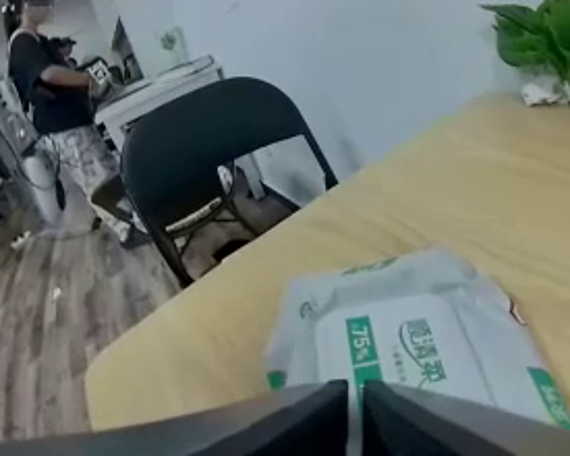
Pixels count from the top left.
pack visible? yes
What's the z-distance of the small green plant from the camera in inches? 9 inches
